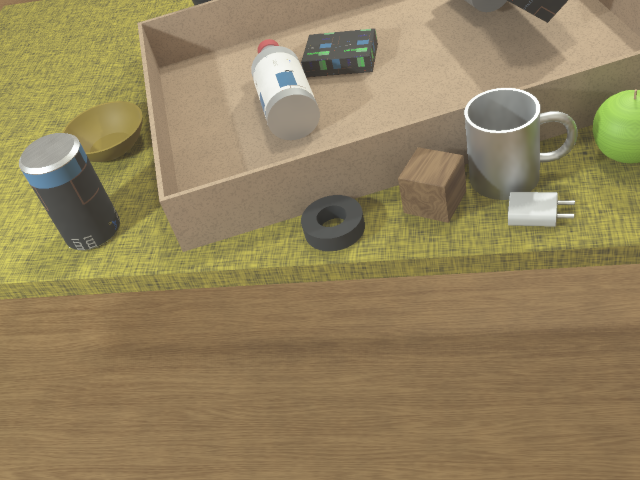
[request] Can you tell me which is farther away, the bottle seen at (x=284, y=92) or the mug seen at (x=512, y=149)?
[reply] The bottle.
[request] Can you tell me which is farther away, point (x=523, y=44) or point (x=492, y=179)?
[reply] Point (x=523, y=44).
[request] Can you tell me which is farther away, point (x=91, y=143) or the can seen at (x=70, y=190)?
[reply] Point (x=91, y=143).
[request] Can you tell me which is farther away, point (x=221, y=93) or point (x=78, y=217)?
[reply] Point (x=221, y=93).
